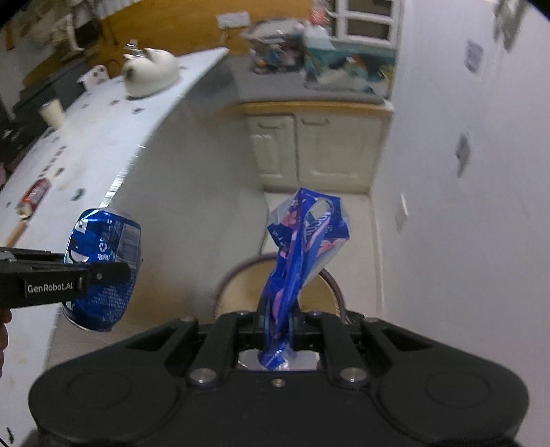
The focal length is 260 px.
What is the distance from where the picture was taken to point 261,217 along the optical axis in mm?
1073

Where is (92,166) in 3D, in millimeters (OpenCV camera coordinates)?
(-345, -132, 362)

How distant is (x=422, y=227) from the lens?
1.891ft

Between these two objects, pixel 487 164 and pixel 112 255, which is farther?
pixel 487 164

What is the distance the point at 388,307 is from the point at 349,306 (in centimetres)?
17.4

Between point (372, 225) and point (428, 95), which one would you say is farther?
point (372, 225)

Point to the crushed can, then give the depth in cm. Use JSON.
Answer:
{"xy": [108, 238], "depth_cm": 17.2}

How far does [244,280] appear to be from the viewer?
1.695 ft

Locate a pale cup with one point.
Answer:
(52, 112)

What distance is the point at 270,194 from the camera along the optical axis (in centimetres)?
127.3

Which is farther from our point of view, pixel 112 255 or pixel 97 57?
pixel 97 57

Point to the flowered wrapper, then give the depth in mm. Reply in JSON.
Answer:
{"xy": [303, 241], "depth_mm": 129}

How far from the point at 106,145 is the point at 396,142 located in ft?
2.817

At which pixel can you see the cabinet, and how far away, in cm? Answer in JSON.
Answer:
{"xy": [316, 151], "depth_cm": 103.5}

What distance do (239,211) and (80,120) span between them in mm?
623

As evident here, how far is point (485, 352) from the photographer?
26.3 centimetres

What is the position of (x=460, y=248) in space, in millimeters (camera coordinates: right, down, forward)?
(333, 17, 390)

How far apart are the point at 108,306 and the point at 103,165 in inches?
12.48

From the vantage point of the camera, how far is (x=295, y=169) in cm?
113.1

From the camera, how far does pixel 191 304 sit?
0.539m

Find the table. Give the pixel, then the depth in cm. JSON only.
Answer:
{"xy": [103, 138], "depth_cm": 42.0}

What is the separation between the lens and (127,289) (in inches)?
7.13
